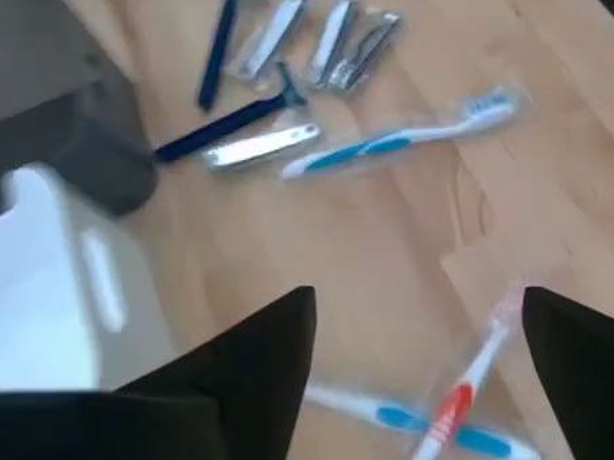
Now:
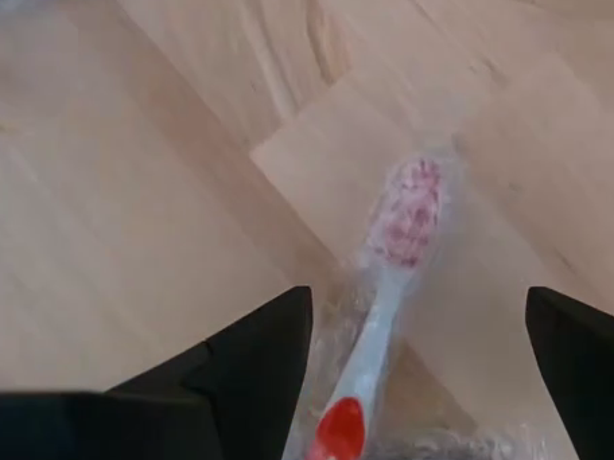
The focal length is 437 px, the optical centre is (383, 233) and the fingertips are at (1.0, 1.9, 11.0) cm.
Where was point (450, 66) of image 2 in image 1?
[544, 240]
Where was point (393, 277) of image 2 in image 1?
[499, 331]
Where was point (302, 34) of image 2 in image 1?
[474, 209]
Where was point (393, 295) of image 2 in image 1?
[497, 339]
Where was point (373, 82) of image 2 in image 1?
[505, 239]
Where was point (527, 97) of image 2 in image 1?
[582, 263]
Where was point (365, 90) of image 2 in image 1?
[500, 242]
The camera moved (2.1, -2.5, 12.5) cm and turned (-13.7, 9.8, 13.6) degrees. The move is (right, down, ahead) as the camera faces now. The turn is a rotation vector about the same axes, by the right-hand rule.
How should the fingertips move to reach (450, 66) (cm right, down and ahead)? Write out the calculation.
Match in image 1: (544, 240)
Lens distortion: small
Corrected for the turn = (544, 240) rotated by (13.7, -9.8, -13.6) degrees = (453, 107)
Shift in y = 107 - 66 = 41 px
Pixels from centre = 107 - 233 = -126 px
Depth = (focal length × move down - pixels from centre × move ahead) / shift = (437 × (-2.5) - (-126) × 12.5) / 41 = (-1092.5 - (-1575)) / 41 = 482.5 / 41 = 11.8 cm
Right of the camera = (x - centre x) × depth / focal length = (450 - 383) × 11.8 / 437 = 1.8 cm
Down from the camera = (y - centre y) × depth / focal length = (66 - 233) × 11.8 / 437 = -4.5 cm
From the fingertips = (right, down, depth) - fingertips = (1.8, -4.5, 11.8) - (1.0, 1.9, 11.0) = (0.8, -6.4, 0.8) cm
Between the fingers? no
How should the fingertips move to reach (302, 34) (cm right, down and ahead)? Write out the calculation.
Match in image 1: (474, 209)
Lens distortion: small
Corrected for the turn = (474, 209) rotated by (13.7, -9.8, -13.6) degrees = (380, 90)
Shift in x = 380 - 302 = 78 px
Pixels from centre = 380 - 383 = -3 px
Depth = (focal length × move right - pixels from centre × move ahead) / shift = (437 × 2.1 - (-3) × 12.5) / 78 = (917.7 - (-37.5)) / 78 = 955.2 / 78 = 12.2 cm
Right of the camera = (x - centre x) × depth / focal length = (302 - 383) × 12.2 / 437 = -2.3 cm
Down from the camera = (y - centre y) × depth / focal length = (34 - 233) × 12.2 / 437 = -5.6 cm
From the fingertips = (right, down, depth) - fingertips = (-2.3, -5.6, 12.2) - (1.0, 1.9, 11.0) = (-3.3, -7.5, 1.2) cm
Between the fingers? no
